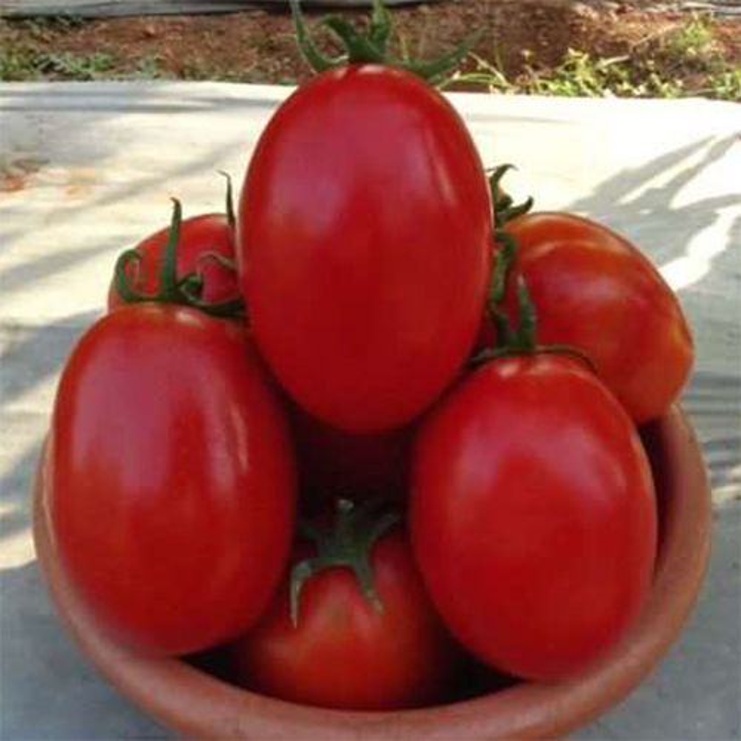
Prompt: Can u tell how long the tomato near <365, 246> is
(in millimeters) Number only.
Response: 74

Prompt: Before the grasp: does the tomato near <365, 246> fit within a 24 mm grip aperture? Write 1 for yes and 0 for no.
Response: 0

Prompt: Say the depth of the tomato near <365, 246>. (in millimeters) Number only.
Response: 465

